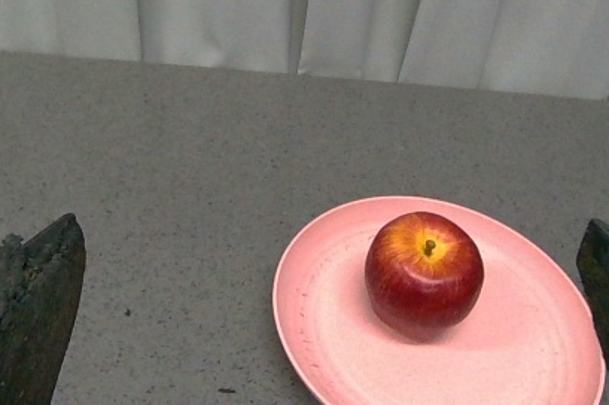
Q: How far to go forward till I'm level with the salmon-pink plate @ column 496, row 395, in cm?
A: That'd be 16.5 cm.
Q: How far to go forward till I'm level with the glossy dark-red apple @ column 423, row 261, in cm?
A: That'd be 21.4 cm.
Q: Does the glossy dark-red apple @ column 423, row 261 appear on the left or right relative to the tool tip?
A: From what I can see, right.
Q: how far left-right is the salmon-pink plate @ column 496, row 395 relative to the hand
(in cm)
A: My estimate is 13.5 cm right.
